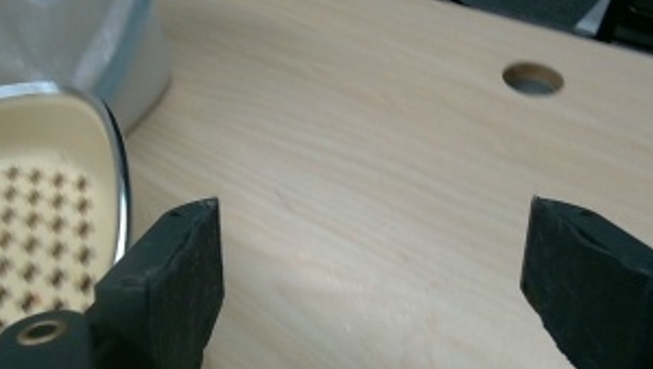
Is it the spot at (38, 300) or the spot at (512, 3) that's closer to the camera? spot at (38, 300)
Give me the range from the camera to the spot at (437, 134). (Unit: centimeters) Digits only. 35
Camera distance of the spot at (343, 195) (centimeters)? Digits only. 32
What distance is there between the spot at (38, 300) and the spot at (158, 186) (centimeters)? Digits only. 18
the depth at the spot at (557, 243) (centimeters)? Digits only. 9
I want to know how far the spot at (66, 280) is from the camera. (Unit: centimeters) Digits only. 16
